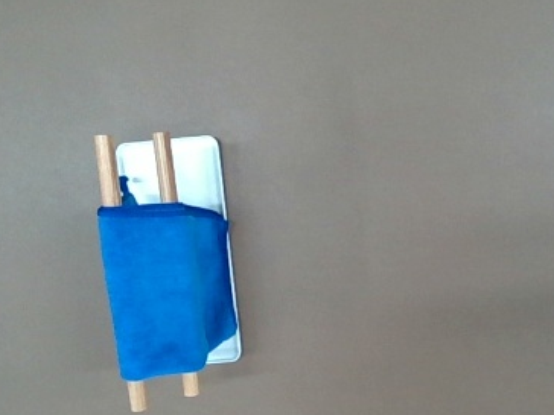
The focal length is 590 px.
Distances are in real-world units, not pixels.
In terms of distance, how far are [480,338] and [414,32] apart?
330 mm

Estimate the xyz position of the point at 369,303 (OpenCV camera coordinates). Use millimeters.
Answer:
(100, 103, 625)

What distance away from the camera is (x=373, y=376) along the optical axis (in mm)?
627

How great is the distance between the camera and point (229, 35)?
629 millimetres

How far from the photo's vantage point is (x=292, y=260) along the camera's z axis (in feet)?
2.073

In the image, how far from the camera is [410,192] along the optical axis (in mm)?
616

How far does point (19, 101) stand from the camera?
0.654 metres

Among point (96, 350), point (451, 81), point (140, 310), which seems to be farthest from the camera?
point (96, 350)

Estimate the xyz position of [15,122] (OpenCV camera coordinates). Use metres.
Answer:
(-0.271, -0.088, 0.656)

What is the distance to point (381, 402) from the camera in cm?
62.8

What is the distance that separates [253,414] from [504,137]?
0.404 metres

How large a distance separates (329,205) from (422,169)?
10.5 centimetres

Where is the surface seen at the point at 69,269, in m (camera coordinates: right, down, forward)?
(-0.222, 0.068, 0.657)

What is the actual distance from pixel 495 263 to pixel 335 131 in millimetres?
221

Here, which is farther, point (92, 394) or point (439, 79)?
point (92, 394)

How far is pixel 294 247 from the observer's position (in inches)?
24.85

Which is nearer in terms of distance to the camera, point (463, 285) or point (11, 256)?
point (463, 285)

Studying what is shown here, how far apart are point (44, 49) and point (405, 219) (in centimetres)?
41.4

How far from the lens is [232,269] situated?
2.091 feet

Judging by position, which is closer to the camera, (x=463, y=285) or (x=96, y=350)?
(x=463, y=285)

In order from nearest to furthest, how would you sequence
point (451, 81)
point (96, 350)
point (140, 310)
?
point (140, 310)
point (451, 81)
point (96, 350)

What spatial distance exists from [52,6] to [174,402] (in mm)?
435

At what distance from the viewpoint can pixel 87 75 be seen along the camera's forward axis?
646 millimetres
